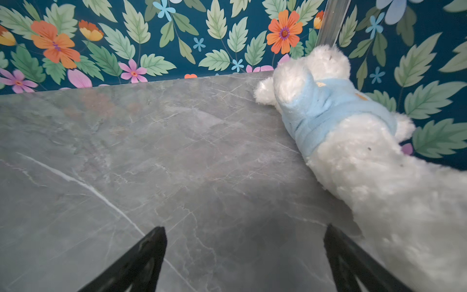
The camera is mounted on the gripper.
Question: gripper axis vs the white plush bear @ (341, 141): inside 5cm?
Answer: no

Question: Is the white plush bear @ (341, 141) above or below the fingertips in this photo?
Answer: above

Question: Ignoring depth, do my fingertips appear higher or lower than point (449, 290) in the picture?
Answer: higher

